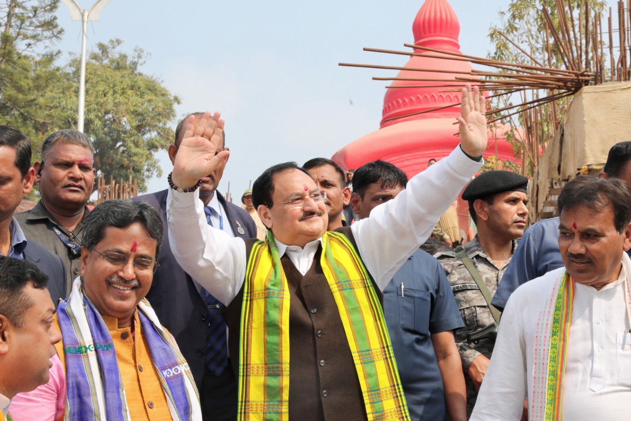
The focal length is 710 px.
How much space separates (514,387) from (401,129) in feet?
49.6

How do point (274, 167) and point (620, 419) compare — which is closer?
point (620, 419)

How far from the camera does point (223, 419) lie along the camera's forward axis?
11.2ft

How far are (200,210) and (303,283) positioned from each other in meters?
0.53

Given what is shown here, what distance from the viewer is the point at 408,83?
57.9 ft

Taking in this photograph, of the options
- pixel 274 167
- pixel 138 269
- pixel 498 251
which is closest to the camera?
pixel 138 269

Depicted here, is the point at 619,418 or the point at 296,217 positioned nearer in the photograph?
the point at 619,418

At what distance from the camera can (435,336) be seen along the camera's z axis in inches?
142

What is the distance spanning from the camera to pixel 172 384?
2.78 meters

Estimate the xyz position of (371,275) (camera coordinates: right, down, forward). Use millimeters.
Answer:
(250, 286, 3145)

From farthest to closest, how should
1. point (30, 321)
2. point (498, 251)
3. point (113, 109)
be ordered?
point (113, 109), point (498, 251), point (30, 321)

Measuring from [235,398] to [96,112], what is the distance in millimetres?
25949

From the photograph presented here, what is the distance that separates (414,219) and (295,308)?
0.63 m

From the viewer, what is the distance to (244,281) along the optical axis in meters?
3.07

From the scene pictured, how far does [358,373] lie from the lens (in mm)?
2849

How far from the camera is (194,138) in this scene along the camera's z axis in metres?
3.07

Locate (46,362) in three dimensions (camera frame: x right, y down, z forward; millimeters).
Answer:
(-836, 473, 2225)

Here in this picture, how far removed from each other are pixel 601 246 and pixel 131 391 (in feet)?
6.23

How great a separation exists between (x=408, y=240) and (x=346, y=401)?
0.72 meters

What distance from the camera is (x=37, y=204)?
393 cm

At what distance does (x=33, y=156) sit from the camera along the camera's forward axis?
2201 centimetres

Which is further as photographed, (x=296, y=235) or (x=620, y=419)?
(x=296, y=235)

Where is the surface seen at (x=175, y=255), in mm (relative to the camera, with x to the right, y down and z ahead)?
(-588, 189, 3003)
